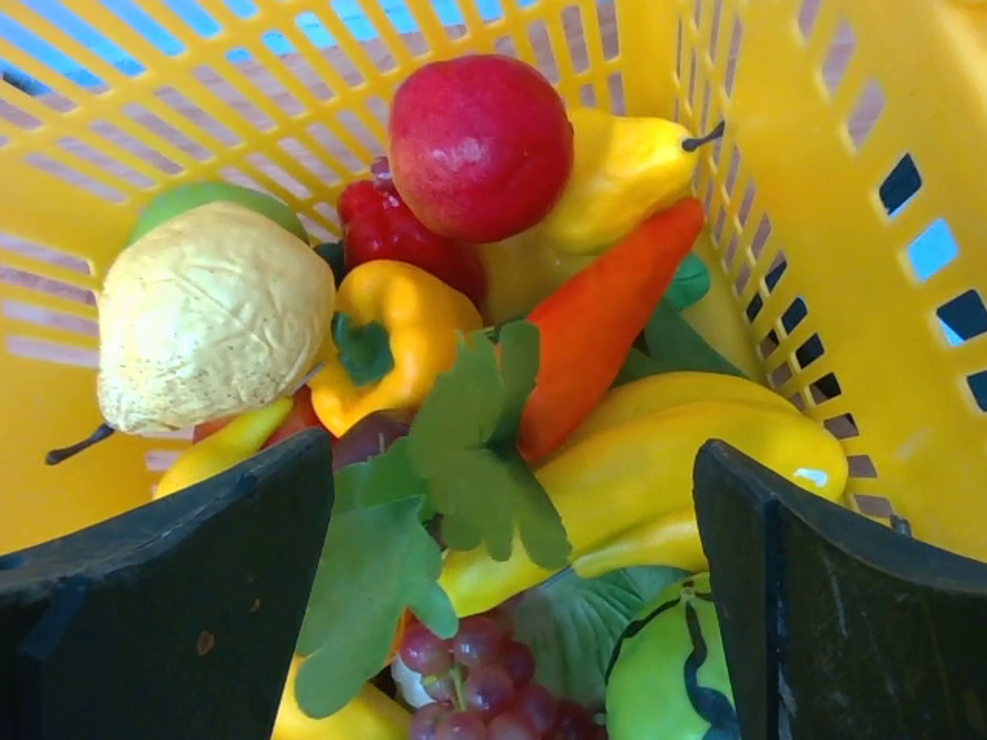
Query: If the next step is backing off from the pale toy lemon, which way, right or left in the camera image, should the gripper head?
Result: right
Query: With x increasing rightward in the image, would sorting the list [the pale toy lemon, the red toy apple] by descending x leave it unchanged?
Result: no
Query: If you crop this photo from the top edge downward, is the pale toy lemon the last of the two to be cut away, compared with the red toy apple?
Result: yes
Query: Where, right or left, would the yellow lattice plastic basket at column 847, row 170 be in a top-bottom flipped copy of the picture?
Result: right
